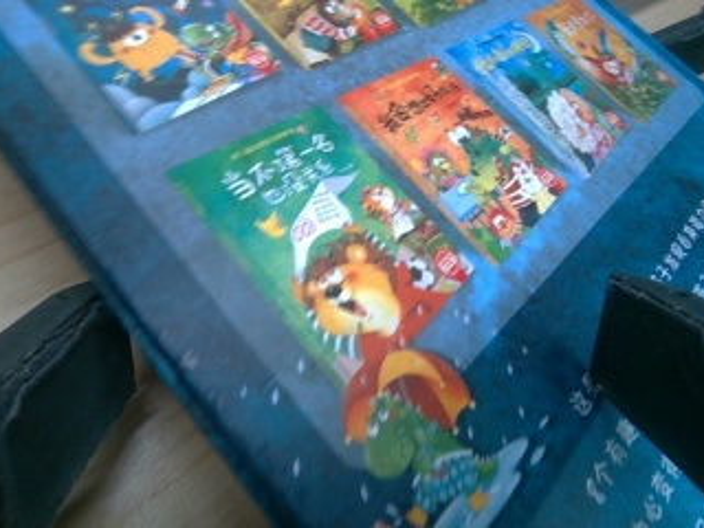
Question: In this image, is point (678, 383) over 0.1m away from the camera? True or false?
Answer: False.

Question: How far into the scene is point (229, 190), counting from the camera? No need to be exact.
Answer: Roughly 0.08m.

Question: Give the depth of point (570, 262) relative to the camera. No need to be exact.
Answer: Roughly 0.10m.

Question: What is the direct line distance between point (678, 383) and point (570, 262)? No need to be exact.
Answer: Roughly 0.03m.

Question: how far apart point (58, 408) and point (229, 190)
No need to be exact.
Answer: Roughly 0.04m.

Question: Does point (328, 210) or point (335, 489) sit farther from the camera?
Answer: Point (328, 210).

